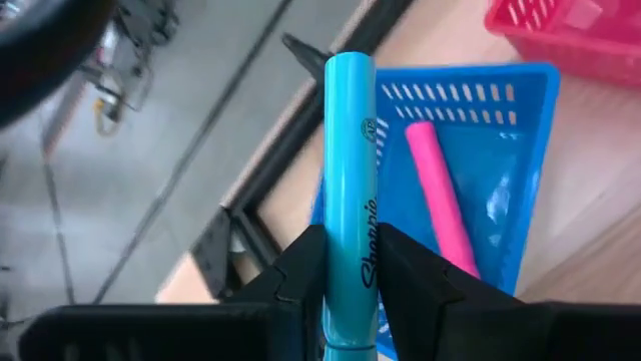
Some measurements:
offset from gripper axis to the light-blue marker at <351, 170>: 0.2 centimetres left, then 2.6 centimetres up.
